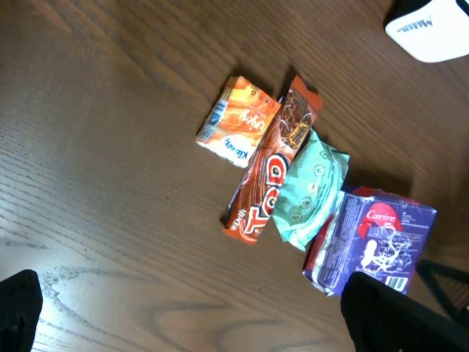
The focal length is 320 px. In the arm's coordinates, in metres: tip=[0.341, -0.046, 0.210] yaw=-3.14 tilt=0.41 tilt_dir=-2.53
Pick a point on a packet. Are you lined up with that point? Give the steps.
Packet: pixel (244, 109)
Where the gripper would land: (109, 163)
Error right in the picture ~ 0.121 m
Error up in the picture ~ 0.051 m
Picture right, in the arm's axes = (cos(yaw), sin(yaw)) = (cos(-3.14), sin(-3.14)) = (-1.000, -0.002)
Picture up, in the arm's axes = (-sin(yaw), cos(yaw)) = (0.002, -1.000)
Move = error right * picture right + error up * picture up = 0.121 * (-1.000, -0.002) + 0.051 * (0.002, -1.000) = (-0.121, -0.051) m
New position = tip + move = (0.341, -0.046) + (-0.121, -0.051) = (0.220, -0.097) m
Distance to move = sqrt((-0.121)**2 + (-0.051)**2) = 0.131 m
Lined up (within 0.02 m)? 0.131 >= 0.02, so no
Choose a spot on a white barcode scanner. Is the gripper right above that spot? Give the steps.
White barcode scanner: pixel (440, 28)
Where the gripper would land: (109, 163)
Error right in the picture ~ 0.318 m
Error up in the picture ~ 0.130 m
Picture right, in the arm's axes = (cos(yaw), sin(yaw)) = (cos(-3.14), sin(-3.14)) = (-1.000, -0.002)
Picture up, in the arm's axes = (-sin(yaw), cos(yaw)) = (0.002, -1.000)
Move = error right * picture right + error up * picture up = 0.318 * (-1.000, -0.002) + 0.130 * (0.002, -1.000) = (-0.318, -0.131) m
New position = tip + move = (0.341, -0.046) + (-0.318, -0.131) = (0.023, -0.177) m
Distance to move = sqrt((-0.318)**2 + (-0.131)**2) = 0.344 m
Lined up (within 0.02 m)? 0.344 >= 0.02, so no
